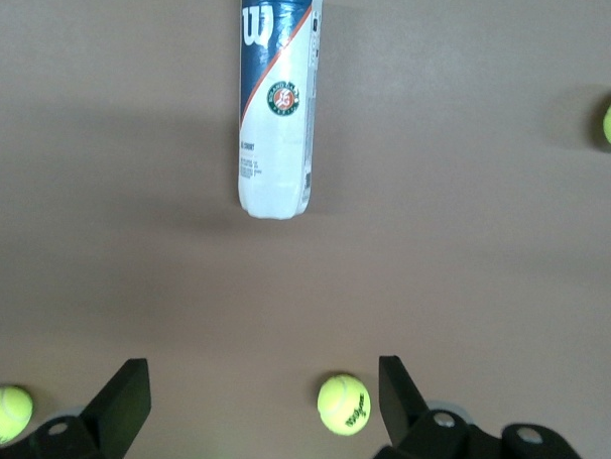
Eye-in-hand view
Give me the side offset to the tennis ball located at (343, 398), measured from the fingertips. (in cm)
7.9 cm to the right
How should the TCP move, along its own three axes, to reach the can located at (280, 17) (cm)?
0.4 cm to the right, 21.1 cm up, 18.9 cm forward
How far do you have to raise or lower the gripper, in its own frame, to point straight at the tennis ball located at (343, 398) (cm)?
19.5 cm down
